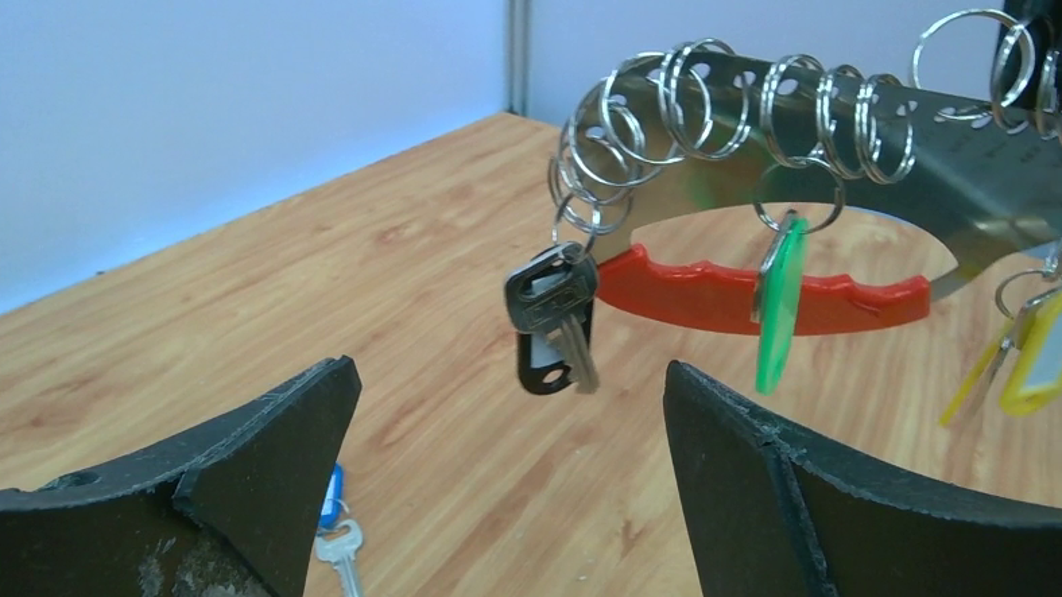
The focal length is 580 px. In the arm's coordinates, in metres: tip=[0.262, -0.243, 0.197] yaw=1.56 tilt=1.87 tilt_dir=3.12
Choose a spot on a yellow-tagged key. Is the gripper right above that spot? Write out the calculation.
Yellow-tagged key: at (1038, 379)
Going straight down, the gripper lands at: (502, 372)
Error right in the picture ~ 0.163 m
Error up in the picture ~ 0.018 m
Picture right, in the arm's axes = (cos(yaw), sin(yaw)) = (cos(1.56), sin(1.56)) = (0.011, 1.000)
Picture up, in the arm's axes = (-sin(yaw), cos(yaw)) = (-1.000, 0.011)
Move = error right * picture right + error up * picture up = 0.163 * (0.011, 1.000) + 0.018 * (-1.000, 0.011) = (-0.016, 0.163) m
New position = tip + move = (0.262, -0.243) + (-0.016, 0.163) = (0.246, -0.080) m
Distance to move = sqrt((-0.016)**2 + 0.163**2) = 0.164 m
Lined up (within 0.02 m)? 0.164 >= 0.02, so no
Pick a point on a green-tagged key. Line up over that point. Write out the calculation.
Green-tagged key: at (781, 271)
Going straight down, the gripper lands at: (502, 372)
Error right in the picture ~ 0.069 m
Error up in the picture ~ 0.009 m
Picture right, in the arm's axes = (cos(yaw), sin(yaw)) = (cos(1.56), sin(1.56)) = (0.011, 1.000)
Picture up, in the arm's axes = (-sin(yaw), cos(yaw)) = (-1.000, 0.011)
Move = error right * picture right + error up * picture up = 0.069 * (0.011, 1.000) + 0.009 * (-1.000, 0.011) = (-0.008, 0.069) m
New position = tip + move = (0.262, -0.243) + (-0.008, 0.069) = (0.254, -0.174) m
Distance to move = sqrt((-0.008)**2 + 0.069**2) = 0.069 m
Already lined up (within 0.02 m)? 0.069 >= 0.02, so no
